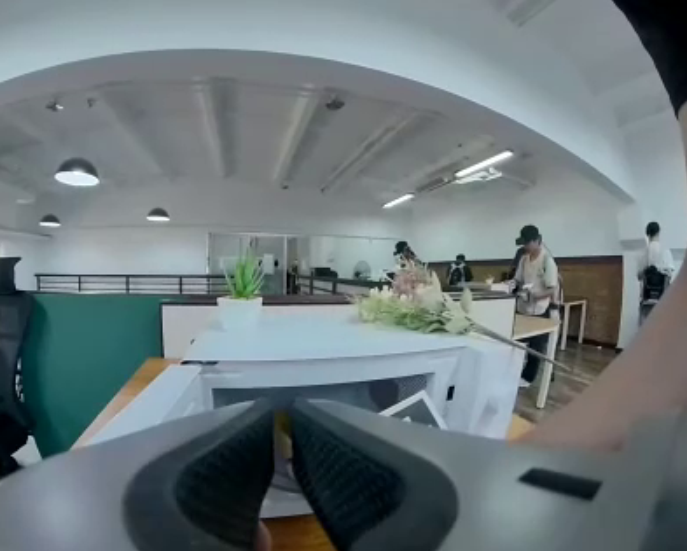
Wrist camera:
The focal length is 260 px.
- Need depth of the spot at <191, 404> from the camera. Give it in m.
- It's about 0.185 m away.
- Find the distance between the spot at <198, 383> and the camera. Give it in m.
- 0.210 m or so.
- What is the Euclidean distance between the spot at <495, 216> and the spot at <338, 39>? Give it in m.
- Roughly 4.615 m in a straight line.
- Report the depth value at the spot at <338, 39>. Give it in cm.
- Looks like 113.0 cm.
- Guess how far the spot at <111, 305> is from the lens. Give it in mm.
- Maybe 730 mm.
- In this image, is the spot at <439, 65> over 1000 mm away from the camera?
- yes
